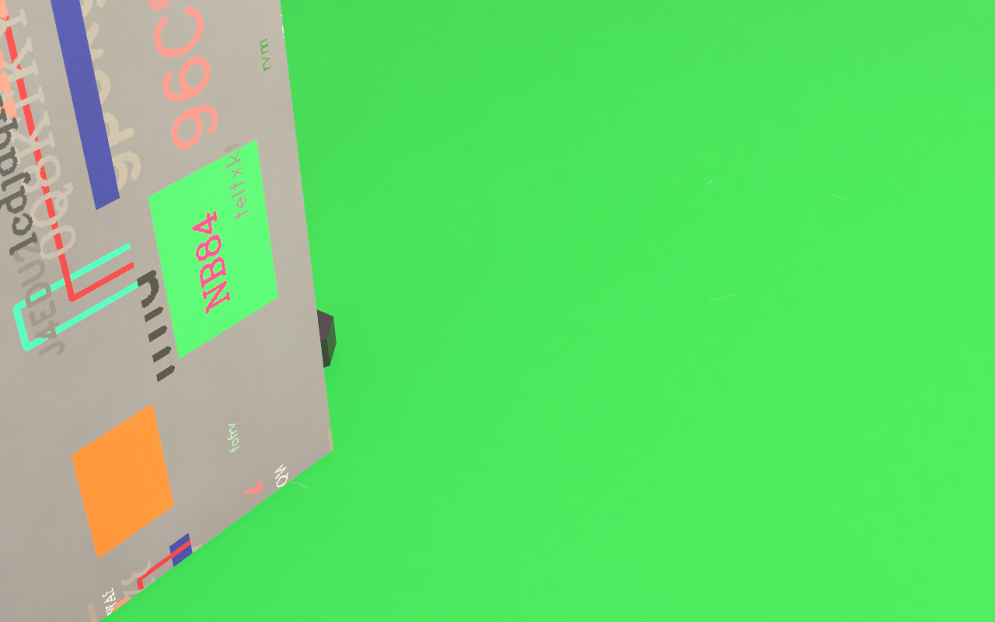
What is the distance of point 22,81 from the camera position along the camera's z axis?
28.2 cm

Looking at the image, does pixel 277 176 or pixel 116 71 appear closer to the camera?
pixel 116 71

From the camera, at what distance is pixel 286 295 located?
0.365 m

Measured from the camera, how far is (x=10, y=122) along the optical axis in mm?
283

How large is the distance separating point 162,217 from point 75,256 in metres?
0.023

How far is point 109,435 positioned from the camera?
335 millimetres

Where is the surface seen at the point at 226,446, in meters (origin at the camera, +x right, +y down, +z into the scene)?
(-0.068, 0.034, 0.369)

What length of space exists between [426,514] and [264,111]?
11.5 cm

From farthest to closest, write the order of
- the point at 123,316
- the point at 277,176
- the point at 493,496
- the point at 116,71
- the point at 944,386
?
1. the point at 944,386
2. the point at 493,496
3. the point at 277,176
4. the point at 123,316
5. the point at 116,71

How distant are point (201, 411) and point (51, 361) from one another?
0.167ft

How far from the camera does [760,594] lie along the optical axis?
35.9 centimetres

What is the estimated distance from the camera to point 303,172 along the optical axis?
0.527 meters

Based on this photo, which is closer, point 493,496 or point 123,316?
point 123,316

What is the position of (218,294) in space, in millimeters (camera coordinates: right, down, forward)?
(-65, -4, 346)

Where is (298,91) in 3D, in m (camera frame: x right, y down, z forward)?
(-0.078, -0.086, 0.577)

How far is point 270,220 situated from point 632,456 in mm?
120

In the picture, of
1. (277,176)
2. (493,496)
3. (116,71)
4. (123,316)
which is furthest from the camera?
(493,496)

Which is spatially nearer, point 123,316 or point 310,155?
point 123,316

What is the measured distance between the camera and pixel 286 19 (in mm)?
631

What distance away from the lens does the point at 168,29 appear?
0.305 metres

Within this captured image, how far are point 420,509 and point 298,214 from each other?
8.5 centimetres

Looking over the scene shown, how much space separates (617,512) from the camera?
0.383 m

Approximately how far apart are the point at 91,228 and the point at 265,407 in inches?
3.26
